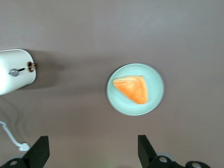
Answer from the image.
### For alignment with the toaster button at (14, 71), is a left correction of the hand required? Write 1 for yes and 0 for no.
1

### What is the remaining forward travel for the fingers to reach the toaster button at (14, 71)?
About 29.5 centimetres.

